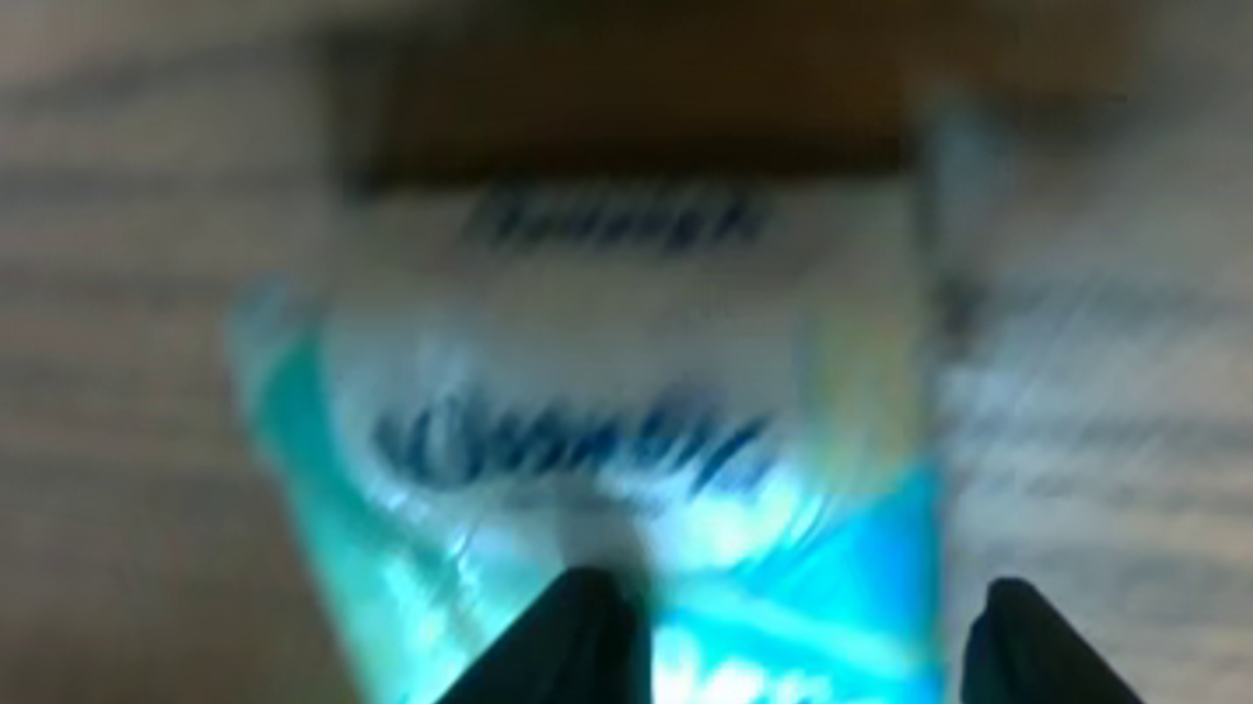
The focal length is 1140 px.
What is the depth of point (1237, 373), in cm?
11.1
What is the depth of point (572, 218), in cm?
9.2
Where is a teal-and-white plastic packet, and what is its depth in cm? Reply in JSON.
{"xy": [586, 373], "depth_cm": 8.7}
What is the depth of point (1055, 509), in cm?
12.1
